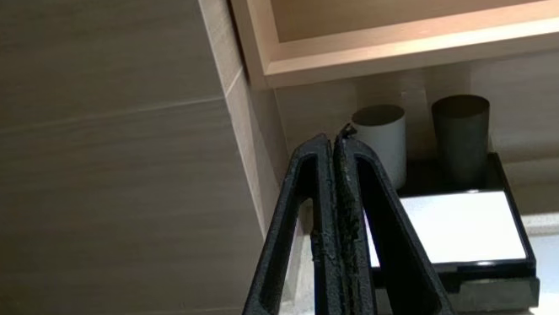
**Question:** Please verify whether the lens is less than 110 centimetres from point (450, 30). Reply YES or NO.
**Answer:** YES

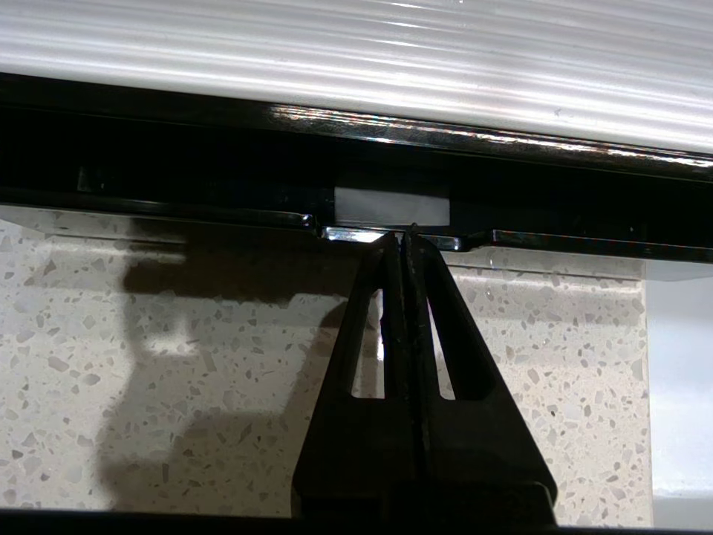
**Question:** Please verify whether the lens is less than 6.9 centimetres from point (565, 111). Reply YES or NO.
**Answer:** NO

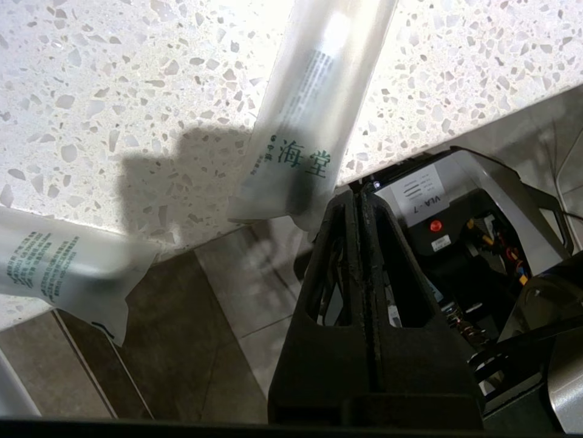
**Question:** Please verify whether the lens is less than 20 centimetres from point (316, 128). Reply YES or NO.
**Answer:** YES

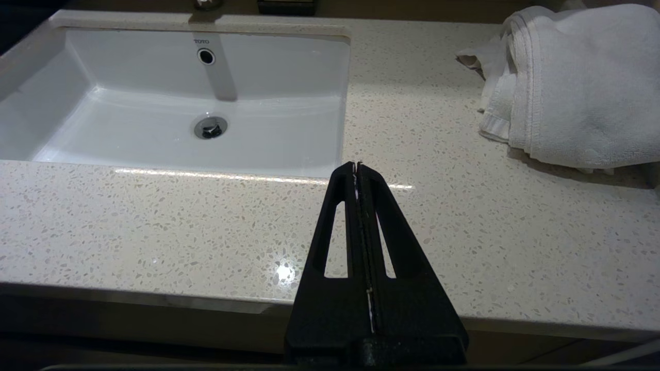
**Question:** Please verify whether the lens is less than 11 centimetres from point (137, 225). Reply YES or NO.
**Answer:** NO

